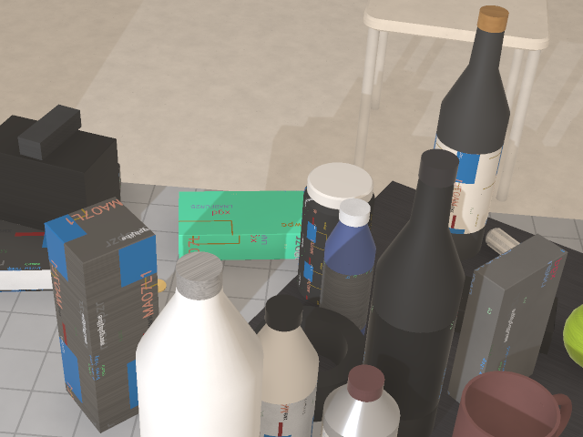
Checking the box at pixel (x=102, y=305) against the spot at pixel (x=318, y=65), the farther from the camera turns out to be the spot at pixel (x=318, y=65).
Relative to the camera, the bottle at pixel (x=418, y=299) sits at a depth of 77.7 centimeters.
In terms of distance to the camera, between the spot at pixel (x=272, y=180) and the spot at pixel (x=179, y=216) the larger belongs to the spot at pixel (x=272, y=180).
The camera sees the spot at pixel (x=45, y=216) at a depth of 106.0 centimeters.
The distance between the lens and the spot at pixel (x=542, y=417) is 83.2 centimeters.
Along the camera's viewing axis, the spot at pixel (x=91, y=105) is 273.1 centimeters out.
